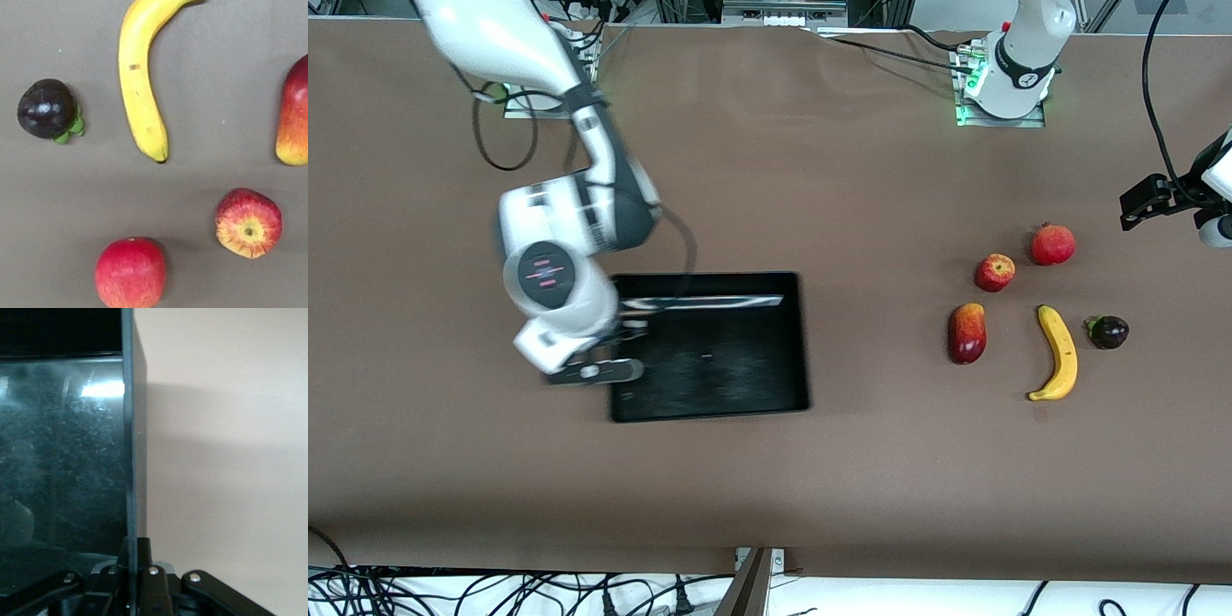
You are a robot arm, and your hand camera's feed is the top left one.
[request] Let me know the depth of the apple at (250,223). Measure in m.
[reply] The depth is 0.497 m.
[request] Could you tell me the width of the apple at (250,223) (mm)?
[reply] Around 69 mm, I'd say.
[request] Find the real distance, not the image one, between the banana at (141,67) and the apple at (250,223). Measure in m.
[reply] 0.190 m or so.
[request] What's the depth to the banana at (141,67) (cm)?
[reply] Roughly 50.1 cm.
